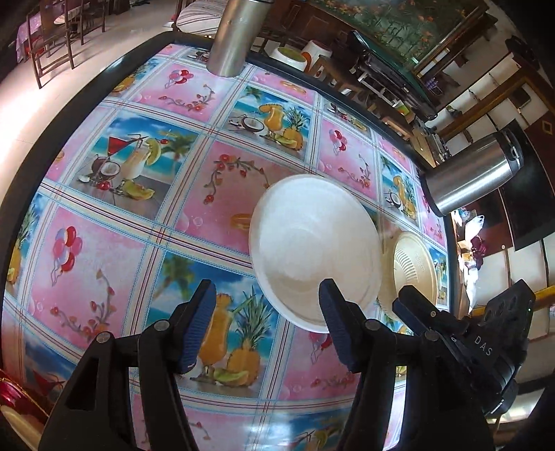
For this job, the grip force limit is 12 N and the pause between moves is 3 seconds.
What distance is there between pixel (248, 112) and pixel (120, 332)? (in m) Tell me briefly.
Answer: Roughly 0.319 m in a straight line.
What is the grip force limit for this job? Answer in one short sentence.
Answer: The grip force limit is 12 N.
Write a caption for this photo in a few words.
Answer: Pale containers on a fruit-patterned tablecloth
Estimate depth: the white bowl at pixel (312, 250). (in m) Tell me briefly.
Answer: Roughly 0.241 m from the viewpoint.
what's the real distance the white bowl at pixel (312, 250) to pixel (101, 152)
(in m) Tell me briefly.
Answer: Roughly 0.278 m.
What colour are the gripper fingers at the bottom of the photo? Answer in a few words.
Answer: Black
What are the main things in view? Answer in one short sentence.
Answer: A white bowl-like container, a smaller cream one, a patterned tablecloth, black gripper fingers and some chairs are in view.
